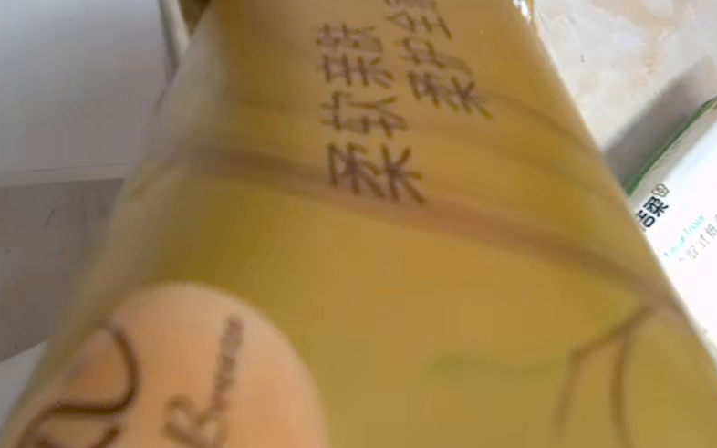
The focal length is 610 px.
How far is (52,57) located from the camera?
23.3cm

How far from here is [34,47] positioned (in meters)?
0.232

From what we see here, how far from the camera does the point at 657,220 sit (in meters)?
0.289

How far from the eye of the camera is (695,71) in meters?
0.382

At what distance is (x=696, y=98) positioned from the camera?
1.241 feet
